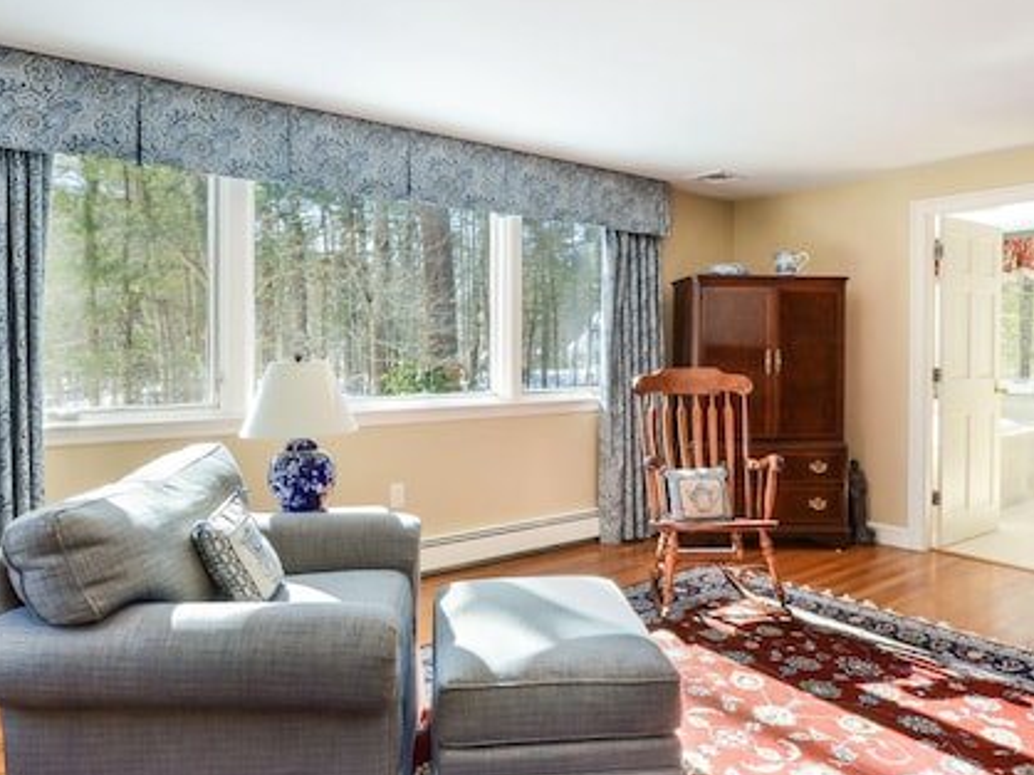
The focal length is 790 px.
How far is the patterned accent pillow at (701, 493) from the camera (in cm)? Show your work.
Edge pixels: (667, 493), (728, 493)
Real size ≈ 26.5 cm
Size in the image = 728 - 667 = 61 px
Depth = focal length * real size / size in the image = 790 * 26.5 / 61 = 343.2 cm
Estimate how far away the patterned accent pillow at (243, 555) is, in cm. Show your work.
Edge pixels: (215, 508), (274, 600)
Real size ≈ 26.4 cm
Size in the image = sqrt((274 - 215)^2 + (600 - 508)^2) = 109 px
Depth = focal length * real size / size in the image = 790 * 26.4 / 109 = 191.3 cm
